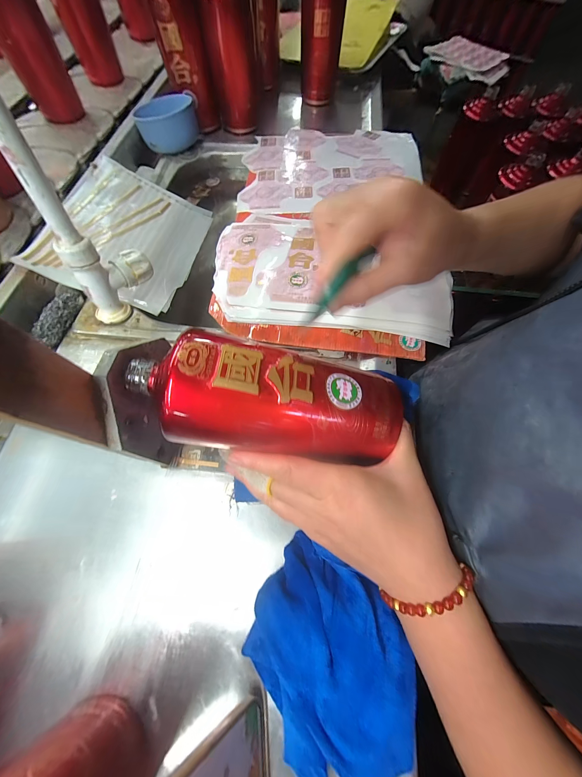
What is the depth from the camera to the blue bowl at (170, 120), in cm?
48.1
